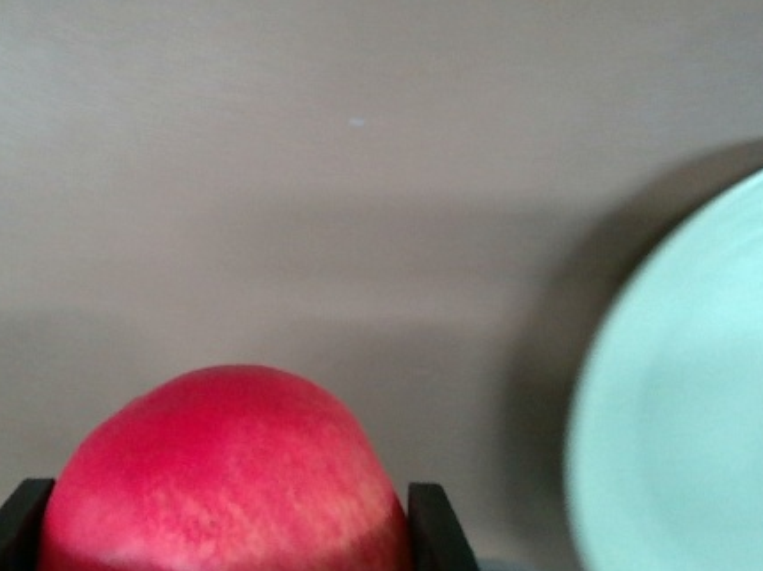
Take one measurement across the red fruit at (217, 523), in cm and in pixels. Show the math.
Actual size ≈ 7.2 cm
Endpoints: (45, 523), (405, 523)
Size in pixels = 405 - 45 = 360 px
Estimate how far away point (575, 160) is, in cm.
25.1
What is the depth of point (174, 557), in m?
0.118
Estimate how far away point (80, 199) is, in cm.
25.7
